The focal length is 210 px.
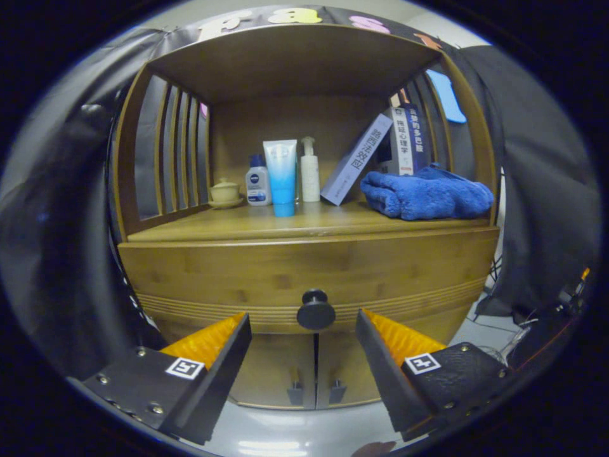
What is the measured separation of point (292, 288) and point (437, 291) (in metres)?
0.20

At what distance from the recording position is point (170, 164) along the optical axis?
1.095 feet

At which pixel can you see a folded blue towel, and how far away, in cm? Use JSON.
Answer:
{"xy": [427, 193], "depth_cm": 21.8}

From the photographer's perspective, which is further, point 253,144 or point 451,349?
point 253,144

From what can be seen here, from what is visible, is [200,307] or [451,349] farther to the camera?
[200,307]

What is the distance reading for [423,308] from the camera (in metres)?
0.23

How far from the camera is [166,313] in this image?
0.730 ft

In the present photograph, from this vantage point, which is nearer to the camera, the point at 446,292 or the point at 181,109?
the point at 446,292

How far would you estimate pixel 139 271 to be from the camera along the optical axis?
0.21m

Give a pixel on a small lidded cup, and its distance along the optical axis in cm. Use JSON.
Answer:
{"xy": [225, 192], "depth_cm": 45.2}

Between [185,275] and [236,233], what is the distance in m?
0.09

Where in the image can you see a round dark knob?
(316, 310)

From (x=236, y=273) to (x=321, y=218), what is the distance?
136 mm

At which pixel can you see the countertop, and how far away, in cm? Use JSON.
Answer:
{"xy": [330, 222], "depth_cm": 24.7}

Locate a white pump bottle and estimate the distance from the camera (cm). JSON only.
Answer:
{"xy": [309, 170], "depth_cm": 48.6}

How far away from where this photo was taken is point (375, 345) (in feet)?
0.31

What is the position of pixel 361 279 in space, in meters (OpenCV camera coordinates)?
(0.064, 0.064, 0.217)

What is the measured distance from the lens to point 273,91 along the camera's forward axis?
1.486 ft

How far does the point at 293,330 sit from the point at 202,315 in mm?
119

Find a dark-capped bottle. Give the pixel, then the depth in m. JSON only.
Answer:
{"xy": [257, 181], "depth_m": 0.459}

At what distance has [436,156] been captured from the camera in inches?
13.13

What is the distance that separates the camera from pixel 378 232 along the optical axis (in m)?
0.22

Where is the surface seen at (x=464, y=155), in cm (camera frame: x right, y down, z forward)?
(61.5, -33.3, 57.2)
